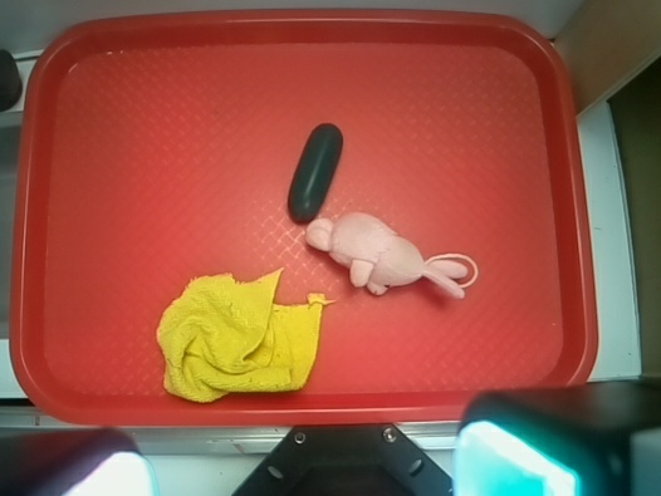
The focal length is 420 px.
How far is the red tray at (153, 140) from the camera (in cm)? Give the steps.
True size ≈ 42.1 cm
Edges: (16, 220), (585, 216)
Size in pixels = √((585 - 16)² + (220 - 216)²) = 569 px
Depth = focal length · true size / size in pixels = 420 · 42.1 / 569 = 31.1 cm
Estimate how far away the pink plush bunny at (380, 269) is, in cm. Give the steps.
True size ≈ 4.3 cm
Edges: (369, 291), (399, 235)
Size in pixels = √((399 - 369)² + (291 - 235)²) = 64 px
Depth = focal length · true size / size in pixels = 420 · 4.3 / 64 = 28.2 cm
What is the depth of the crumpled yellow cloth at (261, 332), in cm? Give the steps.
True size ≈ 11.3 cm
Edges: (158, 345), (319, 326)
Size in pixels = √((319 - 158)² + (345 - 326)²) = 162 px
Depth = focal length · true size / size in pixels = 420 · 11.3 / 162 = 29.3 cm
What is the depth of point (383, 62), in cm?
31.8
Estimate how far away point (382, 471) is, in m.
0.267
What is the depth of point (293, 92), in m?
0.315
